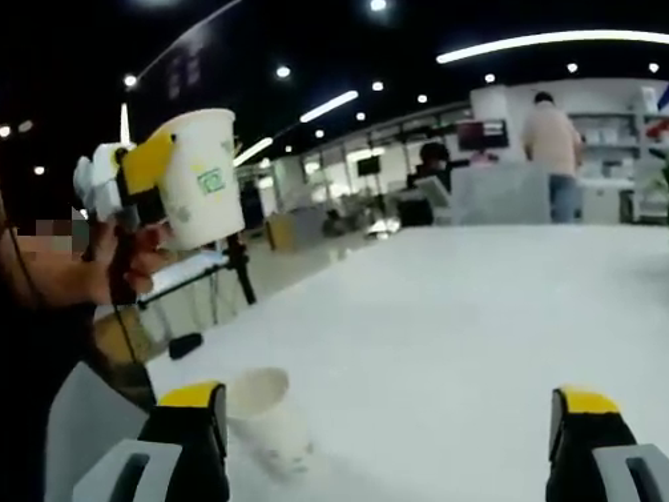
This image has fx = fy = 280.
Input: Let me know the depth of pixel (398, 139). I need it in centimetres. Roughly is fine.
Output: 561cm
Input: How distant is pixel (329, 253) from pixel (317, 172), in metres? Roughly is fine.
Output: 2.32m
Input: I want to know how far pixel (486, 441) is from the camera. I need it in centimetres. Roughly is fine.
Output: 19cm
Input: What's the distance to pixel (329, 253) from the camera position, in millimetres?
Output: 4778mm
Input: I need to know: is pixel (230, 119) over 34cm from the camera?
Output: no
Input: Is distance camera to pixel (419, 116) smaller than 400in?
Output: yes
